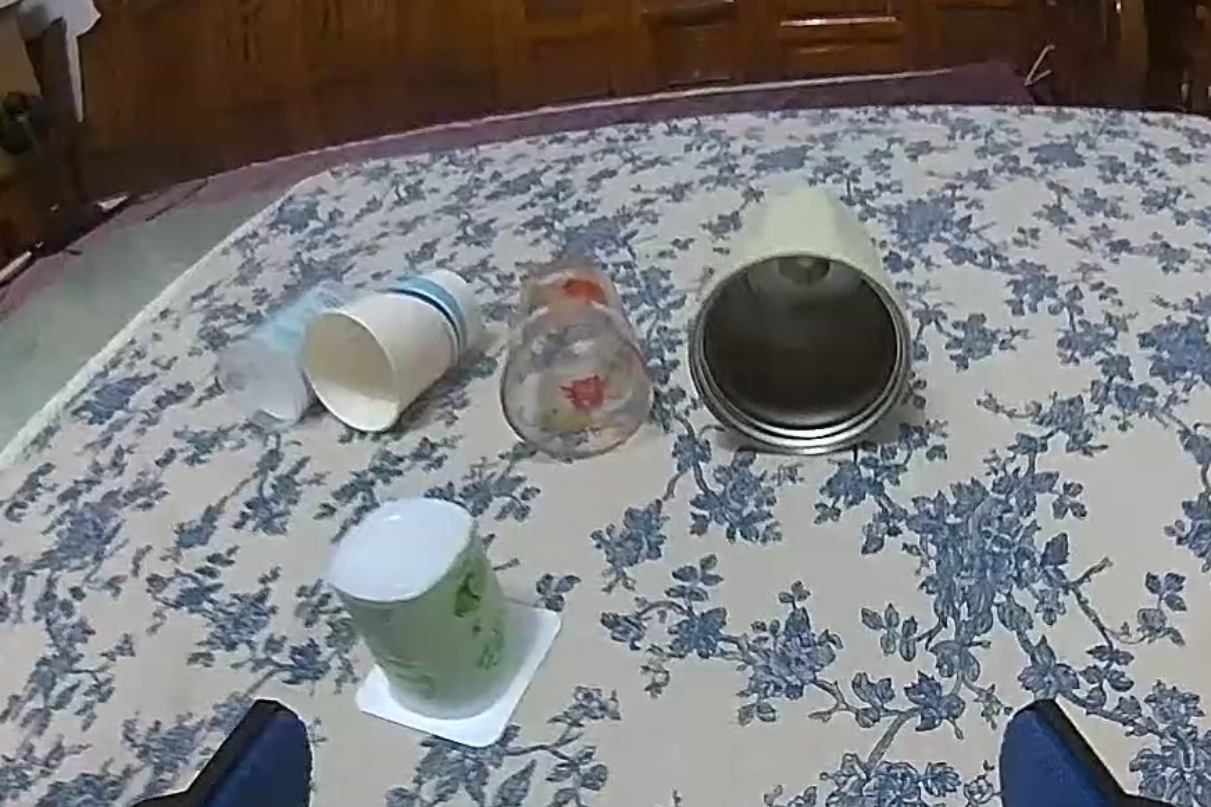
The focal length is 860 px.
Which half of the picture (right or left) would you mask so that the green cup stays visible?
Right.
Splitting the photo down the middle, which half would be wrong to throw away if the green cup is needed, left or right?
Left.
